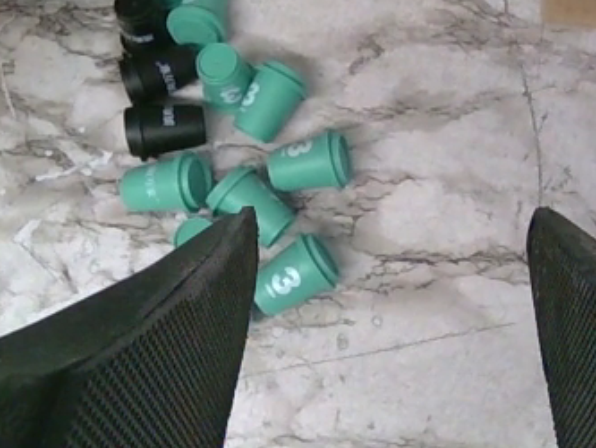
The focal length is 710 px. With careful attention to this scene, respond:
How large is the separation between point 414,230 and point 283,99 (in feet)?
0.35

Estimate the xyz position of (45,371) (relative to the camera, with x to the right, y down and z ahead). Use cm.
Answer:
(-2.5, 1.4, 7.6)

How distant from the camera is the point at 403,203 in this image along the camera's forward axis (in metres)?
0.41

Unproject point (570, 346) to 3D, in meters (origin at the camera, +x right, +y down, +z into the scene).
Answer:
(0.042, 0.019, 0.107)

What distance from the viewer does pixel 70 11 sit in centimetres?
48.5

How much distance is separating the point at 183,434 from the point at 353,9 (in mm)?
390

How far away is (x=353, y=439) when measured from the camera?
38.0 centimetres

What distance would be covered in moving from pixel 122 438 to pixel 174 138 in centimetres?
34.5

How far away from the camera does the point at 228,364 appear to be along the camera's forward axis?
13.1 centimetres

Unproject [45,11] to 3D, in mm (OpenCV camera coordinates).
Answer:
(-169, -143, 488)

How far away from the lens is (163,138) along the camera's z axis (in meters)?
0.42

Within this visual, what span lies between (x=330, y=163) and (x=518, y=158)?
11.5cm

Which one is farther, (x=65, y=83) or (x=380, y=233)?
(x=65, y=83)

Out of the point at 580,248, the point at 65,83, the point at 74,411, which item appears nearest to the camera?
the point at 74,411

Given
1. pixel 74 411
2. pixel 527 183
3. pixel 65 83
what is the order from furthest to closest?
pixel 65 83 → pixel 527 183 → pixel 74 411

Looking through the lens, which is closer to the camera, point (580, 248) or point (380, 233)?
point (580, 248)

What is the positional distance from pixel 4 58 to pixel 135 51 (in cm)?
9.5

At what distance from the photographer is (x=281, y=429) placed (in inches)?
15.23

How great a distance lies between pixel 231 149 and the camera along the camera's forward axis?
0.44 meters

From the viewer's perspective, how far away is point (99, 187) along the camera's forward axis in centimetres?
44.3

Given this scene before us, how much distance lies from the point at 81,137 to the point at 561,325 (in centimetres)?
39.0

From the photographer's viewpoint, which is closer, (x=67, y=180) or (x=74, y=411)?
(x=74, y=411)

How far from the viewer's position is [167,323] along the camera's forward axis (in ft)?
0.33
